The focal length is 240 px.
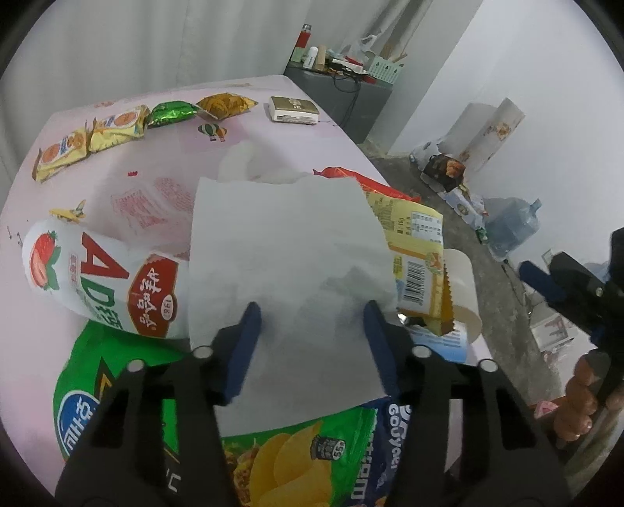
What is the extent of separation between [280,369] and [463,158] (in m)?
1.658

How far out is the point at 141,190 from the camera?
0.200 meters

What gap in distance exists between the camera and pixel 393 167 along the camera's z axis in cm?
131.4

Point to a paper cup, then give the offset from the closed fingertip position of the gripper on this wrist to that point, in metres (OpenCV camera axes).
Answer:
(463, 289), offset (0.127, 0.000, 0.041)

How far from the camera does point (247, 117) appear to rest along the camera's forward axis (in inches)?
12.82

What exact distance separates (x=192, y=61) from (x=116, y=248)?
0.893 metres

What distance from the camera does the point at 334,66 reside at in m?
0.858

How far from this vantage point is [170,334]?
4.74 inches

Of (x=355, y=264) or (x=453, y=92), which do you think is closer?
(x=355, y=264)

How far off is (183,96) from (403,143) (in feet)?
4.387

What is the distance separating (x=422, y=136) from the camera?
4.417 ft

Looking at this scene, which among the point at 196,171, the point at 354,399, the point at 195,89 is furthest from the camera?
the point at 195,89

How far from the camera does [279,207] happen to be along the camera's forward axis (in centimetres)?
15.4

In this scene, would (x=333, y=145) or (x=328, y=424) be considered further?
(x=333, y=145)

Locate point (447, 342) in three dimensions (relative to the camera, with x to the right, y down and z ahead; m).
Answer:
(0.088, 0.062, 0.132)

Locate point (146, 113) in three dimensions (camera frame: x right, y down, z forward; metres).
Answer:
(-0.239, -0.194, 0.242)

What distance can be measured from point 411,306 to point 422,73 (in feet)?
4.479

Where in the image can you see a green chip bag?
(297, 455)

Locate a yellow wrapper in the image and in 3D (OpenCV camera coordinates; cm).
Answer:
(416,249), at (6.3, 0.1, 13.8)

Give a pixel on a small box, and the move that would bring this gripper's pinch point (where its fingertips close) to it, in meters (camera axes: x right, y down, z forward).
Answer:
(291,109), offset (-0.032, -0.249, 0.196)

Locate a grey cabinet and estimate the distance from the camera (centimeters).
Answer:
(344, 96), 91.8 centimeters

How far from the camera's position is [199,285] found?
0.123 m

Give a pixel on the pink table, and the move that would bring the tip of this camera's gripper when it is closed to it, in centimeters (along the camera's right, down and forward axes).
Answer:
(291,148), offset (-2.9, -17.3, 18.0)
